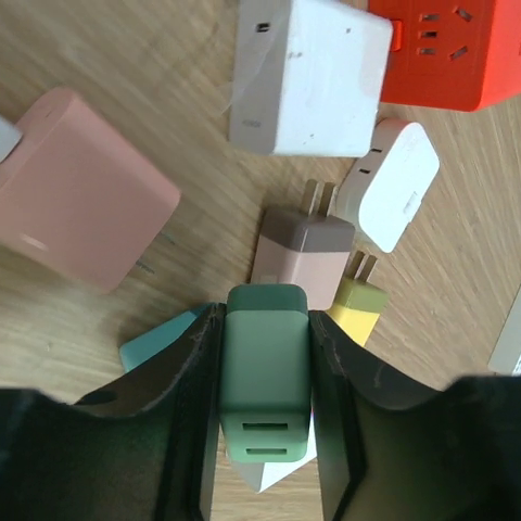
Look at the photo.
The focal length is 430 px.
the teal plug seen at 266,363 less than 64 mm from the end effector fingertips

Yes.

